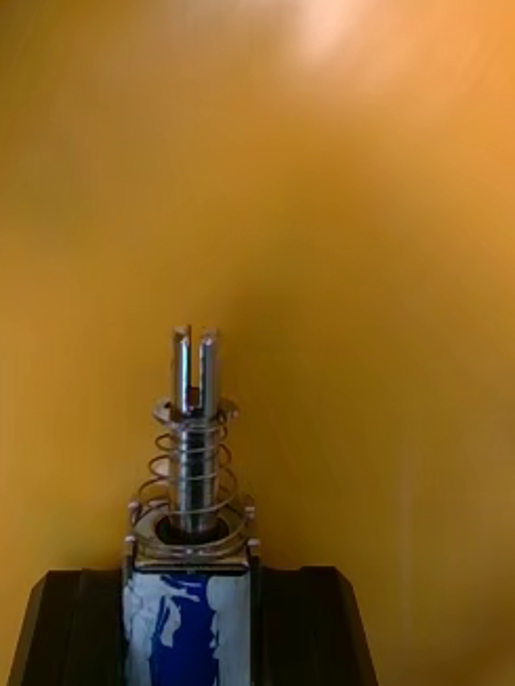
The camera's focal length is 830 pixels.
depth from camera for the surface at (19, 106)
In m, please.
0.094
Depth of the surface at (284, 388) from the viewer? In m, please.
0.105
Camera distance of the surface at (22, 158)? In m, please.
0.096
